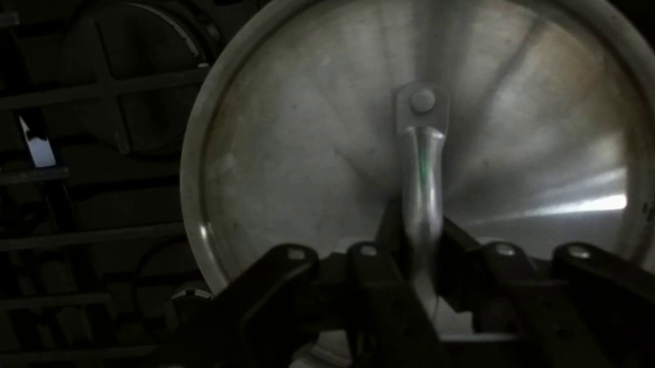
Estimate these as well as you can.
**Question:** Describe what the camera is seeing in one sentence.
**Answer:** A dark gripper is at the handle of a round metal lid, with black stove grates visible to the left.

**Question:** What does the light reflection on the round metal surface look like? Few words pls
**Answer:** streaks fanning out from the center

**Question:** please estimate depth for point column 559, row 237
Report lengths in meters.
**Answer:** Depth: 0.178 m.

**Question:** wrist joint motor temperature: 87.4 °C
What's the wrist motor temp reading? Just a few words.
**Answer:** 87.4 °C

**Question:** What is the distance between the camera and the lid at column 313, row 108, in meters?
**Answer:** Somewhere near 0.188 m.

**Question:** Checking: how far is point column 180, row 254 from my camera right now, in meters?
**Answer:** Roughly 0.368 m from the viewpoint.

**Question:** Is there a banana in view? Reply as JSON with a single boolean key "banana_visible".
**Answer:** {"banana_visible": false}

